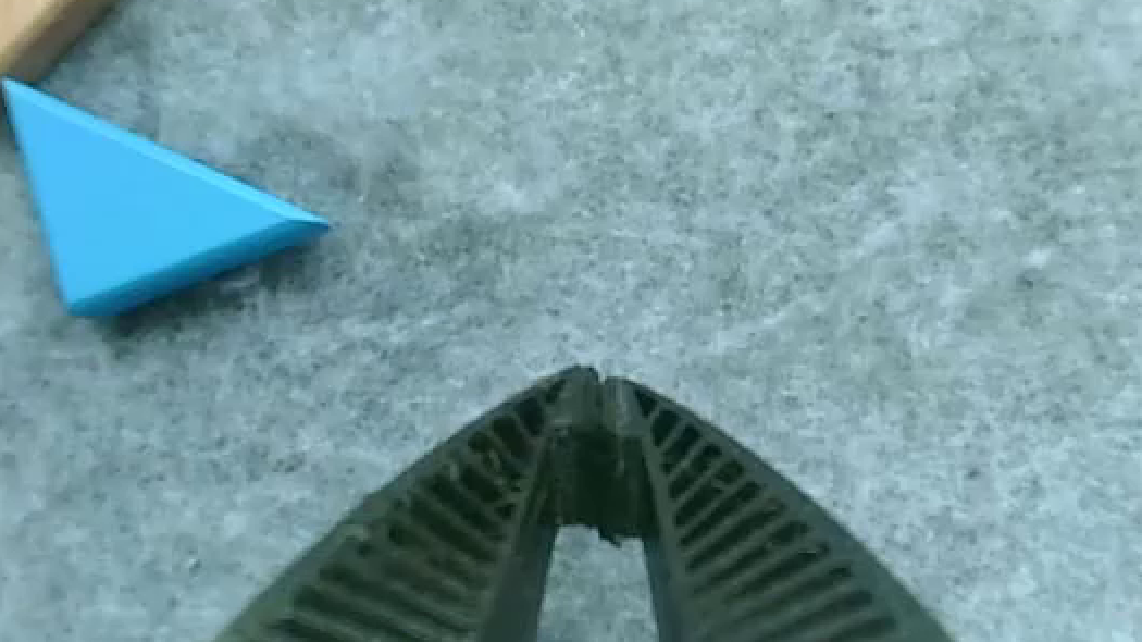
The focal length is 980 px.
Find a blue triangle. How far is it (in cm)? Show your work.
Location: (142, 223)
Opposite edges: (93, 314), (167, 151)
Size in the image = √((167 - 93)² + (314 - 151)²) = 179 px
True size ≈ 2.3 cm
Distance from the camera = focal length · true size / size in the image = 980 · 2.3 / 179 = 12.6 cm
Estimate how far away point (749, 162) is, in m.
0.141
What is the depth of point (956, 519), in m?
0.135
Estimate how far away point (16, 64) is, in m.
0.135
